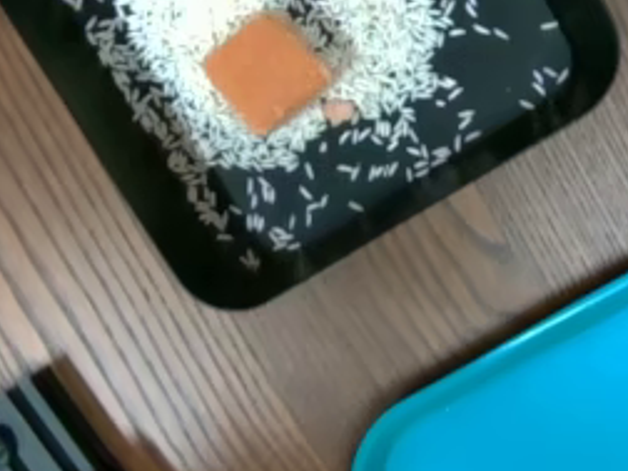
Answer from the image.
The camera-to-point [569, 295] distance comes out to 33.8 centimeters.
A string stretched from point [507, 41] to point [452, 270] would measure 9.6 centimeters.
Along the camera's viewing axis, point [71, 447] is 36.2 centimeters out.
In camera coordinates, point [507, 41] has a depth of 32.6 centimeters.
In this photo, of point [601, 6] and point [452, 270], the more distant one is point [452, 270].
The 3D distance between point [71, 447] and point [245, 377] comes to 8.2 centimeters.
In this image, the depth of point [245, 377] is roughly 36.5 centimeters.
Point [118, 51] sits 34.9 centimeters from the camera.
